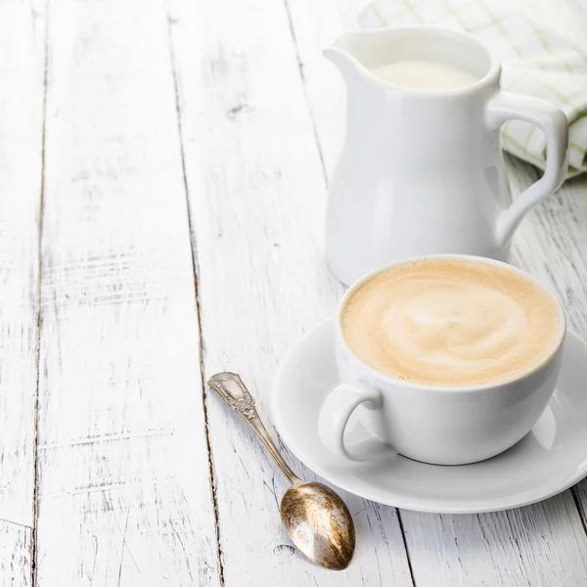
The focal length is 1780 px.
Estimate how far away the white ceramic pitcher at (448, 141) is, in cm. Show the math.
Opposite edges: (353, 32), (351, 284)
True size across the line of sight ≈ 12.9 cm
Size in pixels = √((353 − 351)² + (284 − 32)²) = 252 px
Distance = focal length × true size / size in pixels = 1780 × 12.9 / 252 = 91.1 cm
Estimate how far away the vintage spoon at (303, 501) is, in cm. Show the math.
Opposite edges: (236, 373), (339, 570)
True size across the line of sight ≈ 10.2 cm
Size in pixels = √((339 − 236)² + (570 − 373)²) = 222 px
Distance = focal length × true size / size in pixels = 1780 × 10.2 / 222 = 81.8 cm
